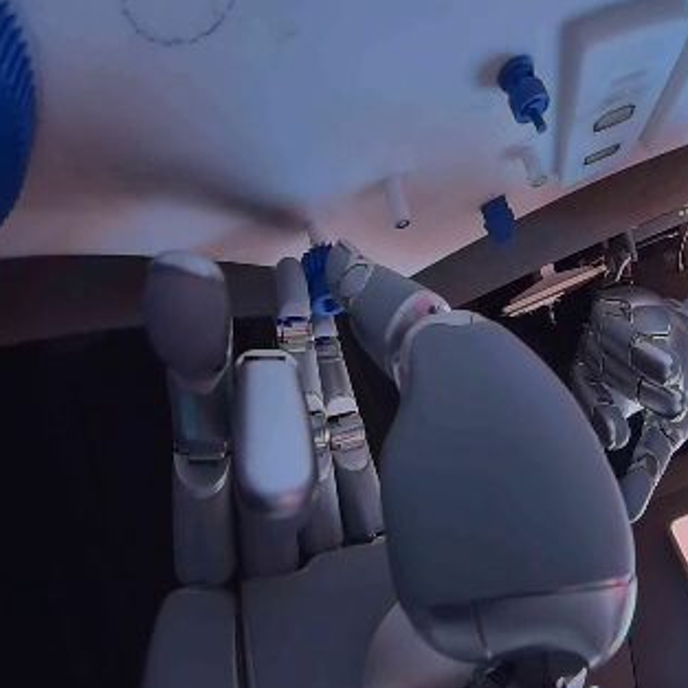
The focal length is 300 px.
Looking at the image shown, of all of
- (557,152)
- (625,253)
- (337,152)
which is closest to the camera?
(337,152)

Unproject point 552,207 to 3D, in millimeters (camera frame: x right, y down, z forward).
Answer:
(186, -105, 216)

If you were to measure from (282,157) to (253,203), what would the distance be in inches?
0.92

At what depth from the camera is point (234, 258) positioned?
0.144 meters

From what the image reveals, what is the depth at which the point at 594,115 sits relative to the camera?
8.8cm

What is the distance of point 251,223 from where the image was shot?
0.410 feet

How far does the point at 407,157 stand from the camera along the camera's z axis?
0.384 ft

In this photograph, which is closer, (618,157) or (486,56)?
(486,56)

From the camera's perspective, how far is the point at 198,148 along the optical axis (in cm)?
7.9

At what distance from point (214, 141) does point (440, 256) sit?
22.0cm

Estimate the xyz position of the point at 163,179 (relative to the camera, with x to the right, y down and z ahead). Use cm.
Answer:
(-5.9, -4.2, 8.2)

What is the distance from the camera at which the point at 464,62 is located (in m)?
0.074

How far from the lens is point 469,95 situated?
88mm

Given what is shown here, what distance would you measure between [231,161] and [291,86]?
2.9cm

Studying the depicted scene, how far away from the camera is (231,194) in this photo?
10.4cm

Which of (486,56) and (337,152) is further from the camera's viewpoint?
(337,152)

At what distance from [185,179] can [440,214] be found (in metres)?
0.148

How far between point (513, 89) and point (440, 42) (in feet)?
0.102

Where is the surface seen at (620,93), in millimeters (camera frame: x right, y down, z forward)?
(112, -90, 73)

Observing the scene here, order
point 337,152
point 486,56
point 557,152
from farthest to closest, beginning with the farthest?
1. point 557,152
2. point 337,152
3. point 486,56

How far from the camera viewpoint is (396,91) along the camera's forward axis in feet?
0.271

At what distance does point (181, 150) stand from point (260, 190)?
1.40 inches

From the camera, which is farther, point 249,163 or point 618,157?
point 618,157
